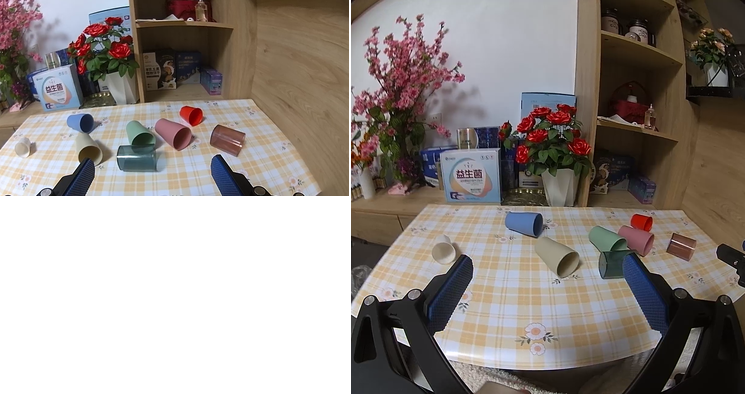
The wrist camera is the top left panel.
the brown translucent cup at 227,139 depth estimate (centimeters): 40
greater camera distance (the green cup at 139,133, the blue cup at 80,123): blue cup
width across the pink cup at 173,134 (centimeters): 7
real length of the pink cup at 173,134 (centimeters): 12
